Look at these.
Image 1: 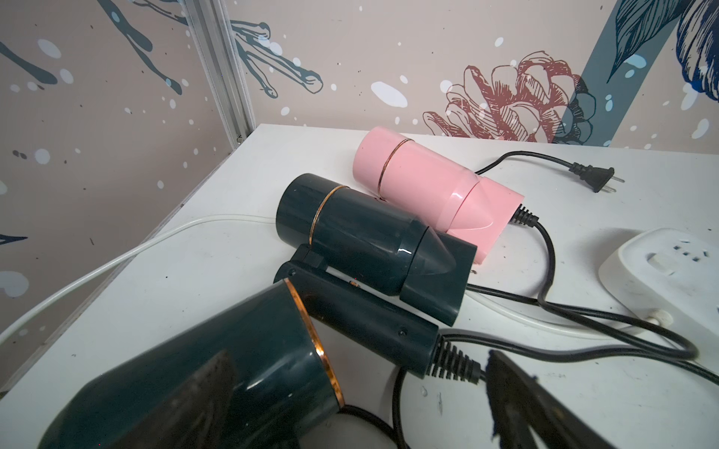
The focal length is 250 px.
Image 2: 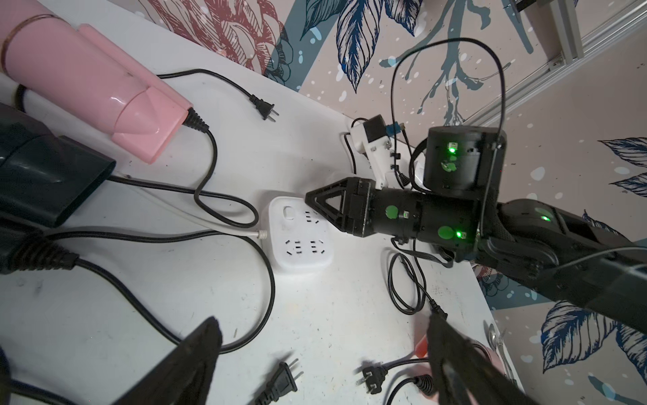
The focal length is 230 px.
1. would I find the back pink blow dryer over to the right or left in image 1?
Right
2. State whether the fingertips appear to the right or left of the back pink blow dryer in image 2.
Right
